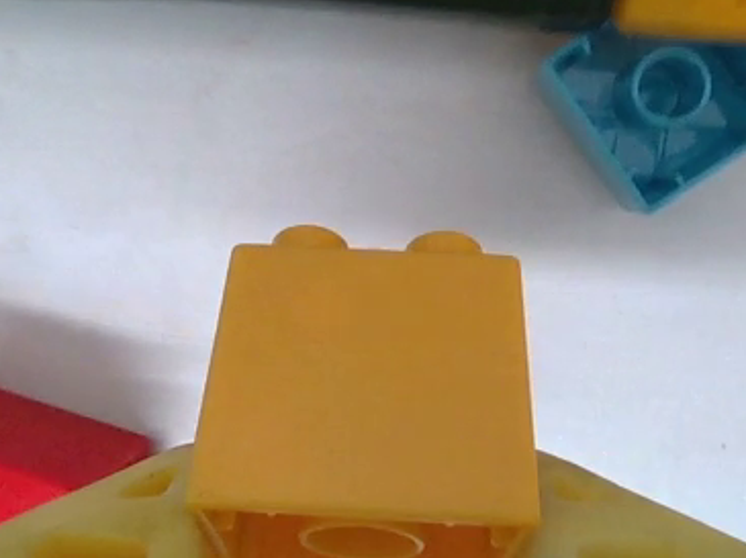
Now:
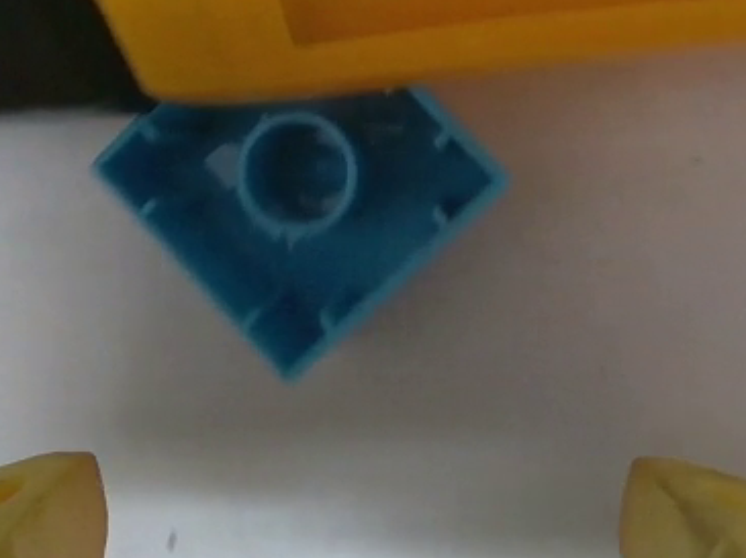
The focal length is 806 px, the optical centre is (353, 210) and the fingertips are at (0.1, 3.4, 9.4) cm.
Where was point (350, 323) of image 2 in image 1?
[694, 182]
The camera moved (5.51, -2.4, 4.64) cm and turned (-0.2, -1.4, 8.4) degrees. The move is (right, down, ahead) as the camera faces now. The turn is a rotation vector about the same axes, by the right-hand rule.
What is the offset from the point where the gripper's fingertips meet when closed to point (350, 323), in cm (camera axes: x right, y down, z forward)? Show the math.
In image 1: (694, 182)
Lens distortion: small
Without the rotation = (694, 182) rotated by (0.2, 1.4, -8.4) degrees = (709, 127)
Disparity in x = 709 - 350 = 359 px
Pixels from centre = 709 - 353 = 356 px
Depth = (focal length * move right - pixels from centre * move ahead) / disparity = (806 * 5.51 - 356 * 4.64) / 359 = (4441.06 - 1651.84) / 359 = 2789.22 / 359 = 7.8 cm
Right of the camera = (x - centre x) * depth / focal length = (350 - 353) * 7.8 / 806 = 0.0 cm
Down from the camera = (y - centre y) * depth / focal length = (323 - 210) * 7.8 / 806 = 1.1 cm
Offset = (right, down, depth) - fingertips = (0.0, 1.1, 7.8) - (0.1, 3.4, 9.4) = (-0.1, -2.3, -1.6) cm
Between the fingers? no
